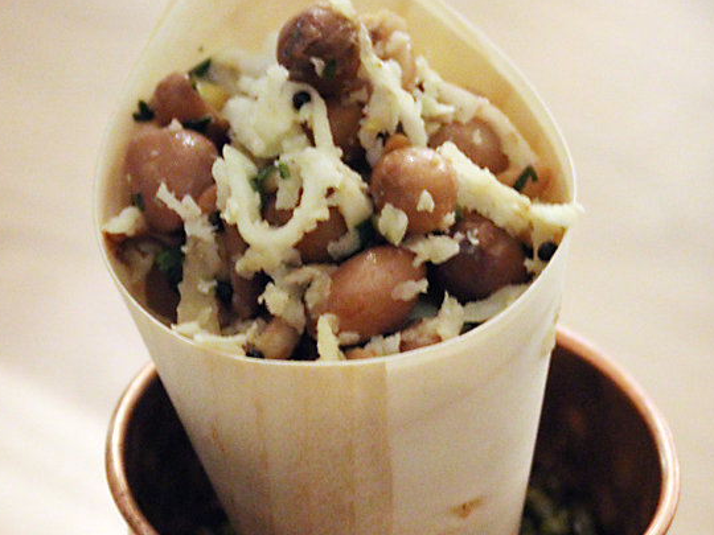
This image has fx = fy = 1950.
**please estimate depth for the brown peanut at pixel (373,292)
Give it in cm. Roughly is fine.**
~26 cm.

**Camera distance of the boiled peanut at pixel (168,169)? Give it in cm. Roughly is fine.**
~27 cm.

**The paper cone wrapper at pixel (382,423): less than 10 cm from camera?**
No.

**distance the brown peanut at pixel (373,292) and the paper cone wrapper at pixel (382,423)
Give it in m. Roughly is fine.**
~0.02 m.

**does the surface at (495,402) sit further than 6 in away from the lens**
Yes.

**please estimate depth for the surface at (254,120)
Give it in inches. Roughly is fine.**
~11 in.

